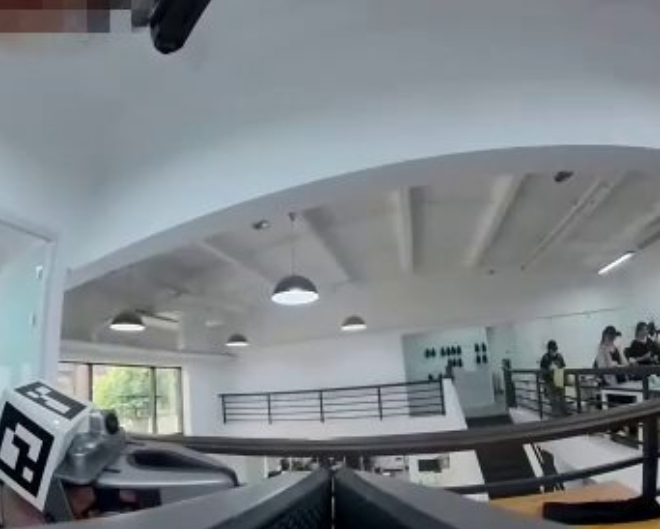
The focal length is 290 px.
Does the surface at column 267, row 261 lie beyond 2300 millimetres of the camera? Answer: yes
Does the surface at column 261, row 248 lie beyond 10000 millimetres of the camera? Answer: no
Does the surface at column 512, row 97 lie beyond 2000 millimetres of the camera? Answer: no
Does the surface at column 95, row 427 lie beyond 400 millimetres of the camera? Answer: no
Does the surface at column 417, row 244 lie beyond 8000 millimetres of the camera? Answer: no
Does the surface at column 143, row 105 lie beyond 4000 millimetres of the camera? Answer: no
